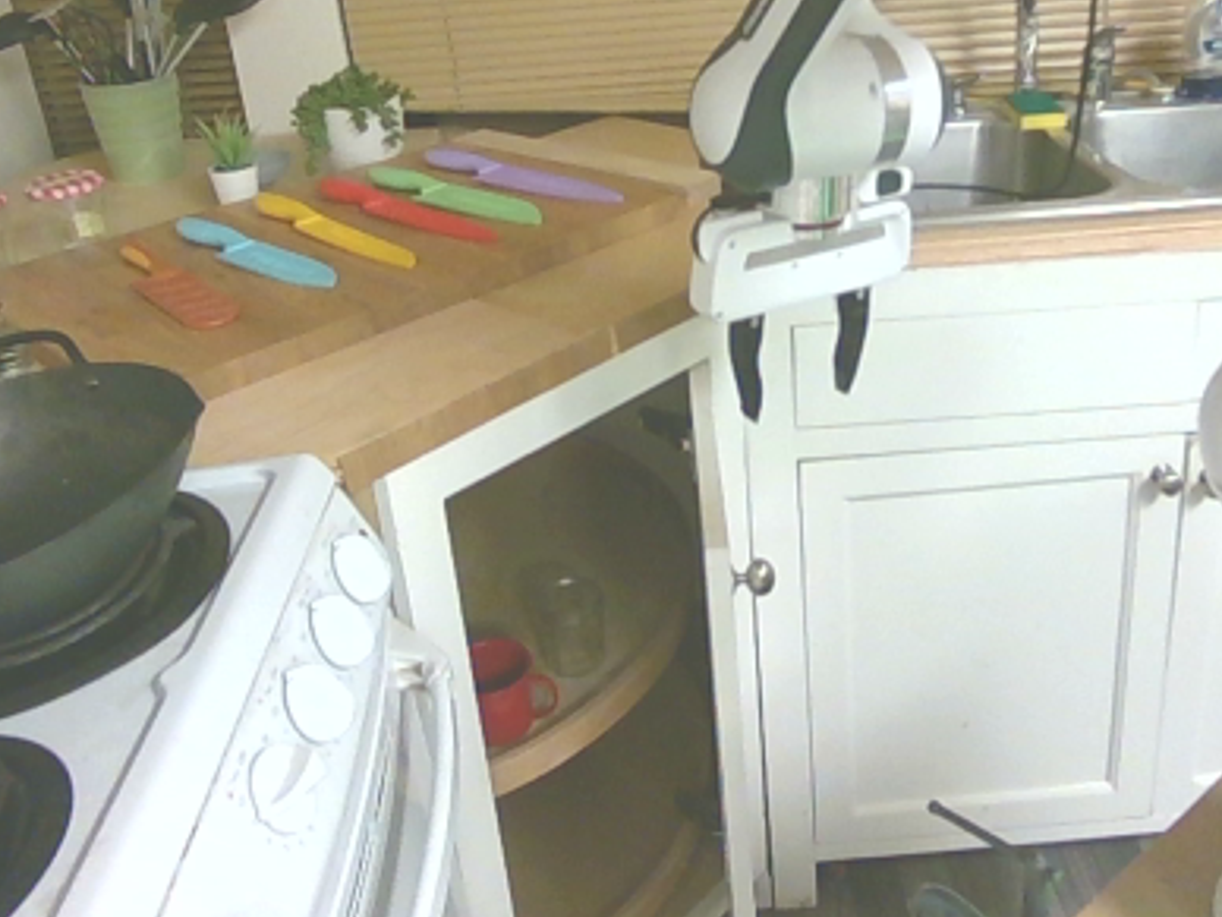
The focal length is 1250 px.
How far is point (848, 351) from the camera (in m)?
1.048
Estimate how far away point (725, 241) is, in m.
0.932
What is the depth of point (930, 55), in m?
0.844
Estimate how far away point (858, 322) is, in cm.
104.3
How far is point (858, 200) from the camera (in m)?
0.960
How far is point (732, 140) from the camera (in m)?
0.802
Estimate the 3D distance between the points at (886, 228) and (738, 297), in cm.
14.9
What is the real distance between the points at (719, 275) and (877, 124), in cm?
18.2
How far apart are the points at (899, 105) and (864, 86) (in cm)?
2.8
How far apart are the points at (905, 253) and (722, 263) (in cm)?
18.3
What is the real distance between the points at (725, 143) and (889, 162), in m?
0.124
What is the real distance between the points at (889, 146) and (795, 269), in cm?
16.8
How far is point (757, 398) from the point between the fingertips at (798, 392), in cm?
5.3
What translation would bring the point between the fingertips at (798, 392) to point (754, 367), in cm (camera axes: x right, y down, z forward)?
-4.0, -2.4, -5.1
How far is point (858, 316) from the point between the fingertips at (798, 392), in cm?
8.1
